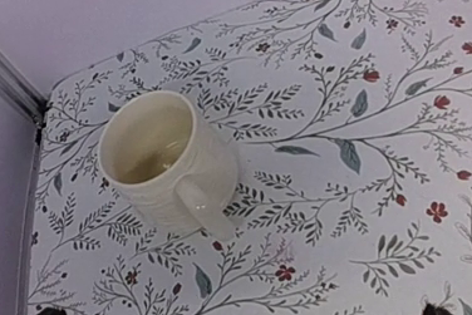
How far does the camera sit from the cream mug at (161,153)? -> Estimated at 39.1 cm.
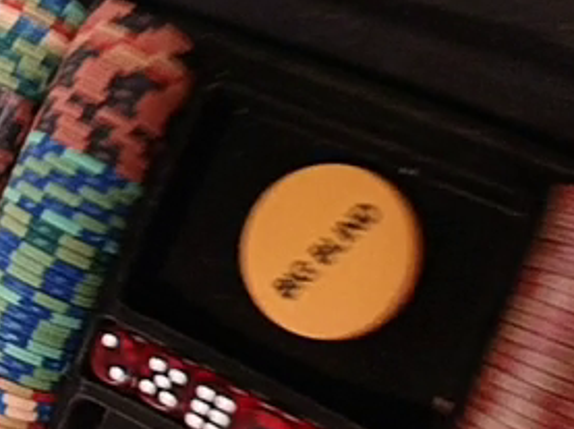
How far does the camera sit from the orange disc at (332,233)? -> Estimated at 19.1 cm.
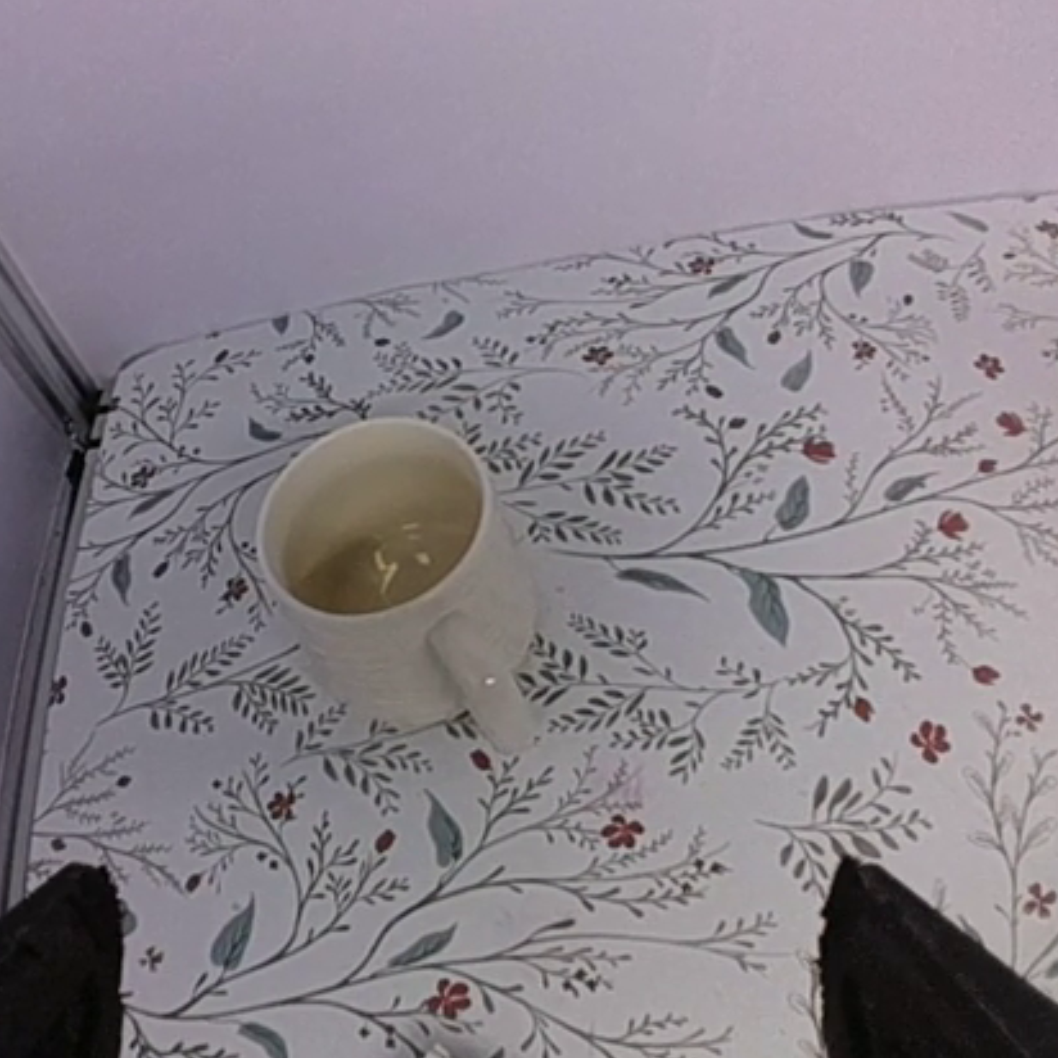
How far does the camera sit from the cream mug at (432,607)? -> Estimated at 29.1 cm.
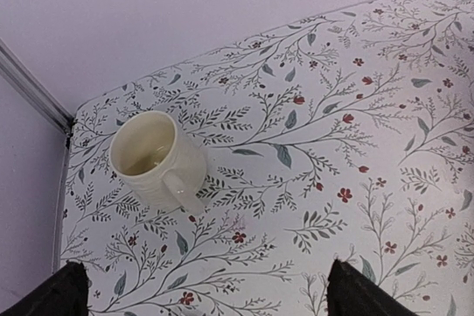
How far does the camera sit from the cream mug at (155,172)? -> Estimated at 30.3 cm.
